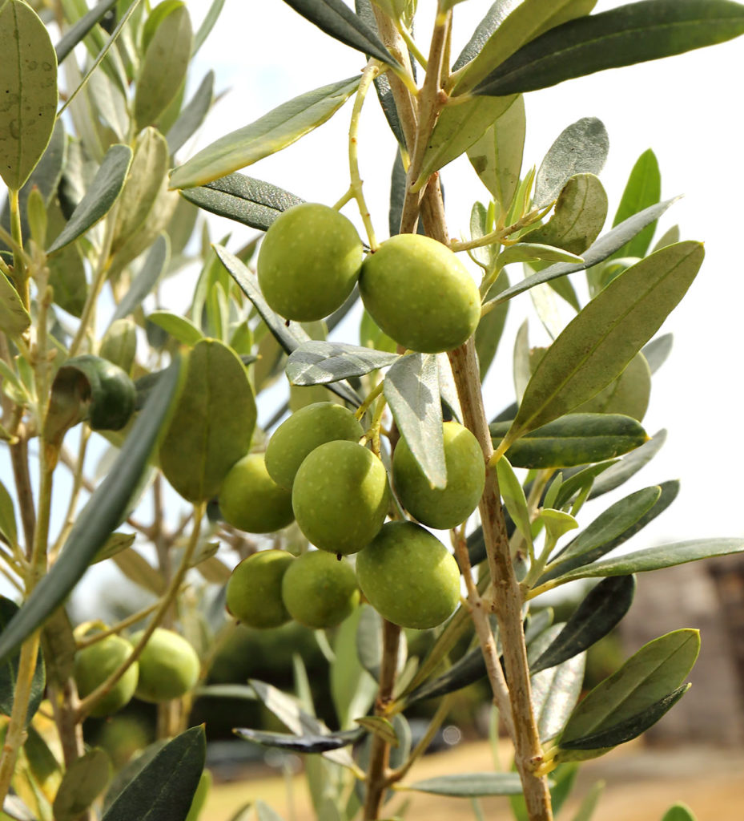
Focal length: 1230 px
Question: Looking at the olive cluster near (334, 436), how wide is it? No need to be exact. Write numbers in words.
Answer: Forty-five millimetres.

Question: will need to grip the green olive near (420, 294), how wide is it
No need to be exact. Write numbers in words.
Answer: Eighteen millimetres.

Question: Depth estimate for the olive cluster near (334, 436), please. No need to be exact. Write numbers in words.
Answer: Two hundred forty-seven millimetres.

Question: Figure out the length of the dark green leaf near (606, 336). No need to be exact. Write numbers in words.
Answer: Fifty-three millimetres.

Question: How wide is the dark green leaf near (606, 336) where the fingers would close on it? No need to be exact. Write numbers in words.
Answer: Thirteen millimetres.

